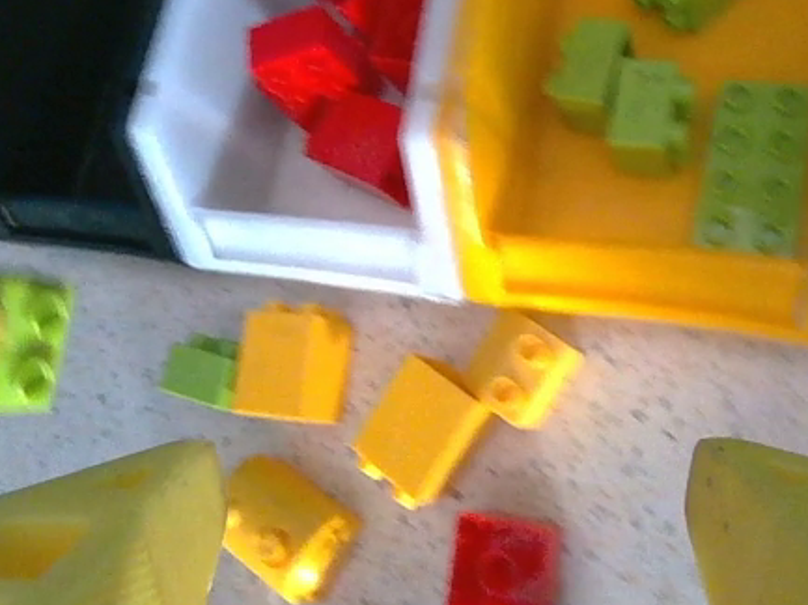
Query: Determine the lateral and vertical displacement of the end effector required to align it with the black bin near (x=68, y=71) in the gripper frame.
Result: left by 7.6in and down by 1.1in
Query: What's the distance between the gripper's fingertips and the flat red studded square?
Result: about 6.3in
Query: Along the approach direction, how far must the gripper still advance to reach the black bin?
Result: about 11.4in
